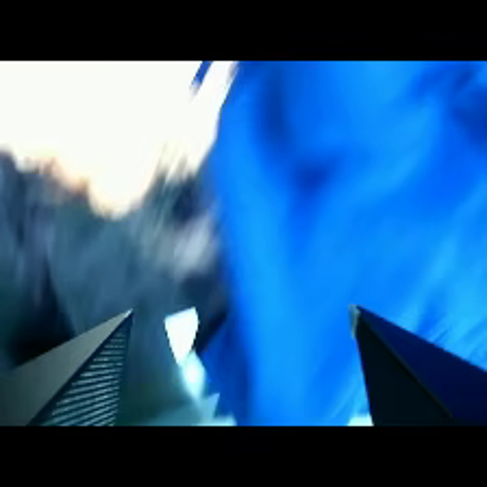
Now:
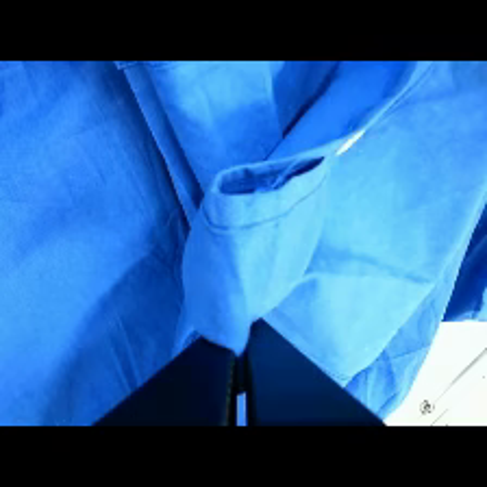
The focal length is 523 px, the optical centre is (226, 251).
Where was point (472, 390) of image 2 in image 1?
out of view
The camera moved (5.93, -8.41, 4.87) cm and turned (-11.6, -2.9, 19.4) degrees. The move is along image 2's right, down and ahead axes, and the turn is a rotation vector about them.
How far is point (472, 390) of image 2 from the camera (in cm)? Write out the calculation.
In image 1: out of view, so can't triangulate
Depth by eye: about 42.5 cm
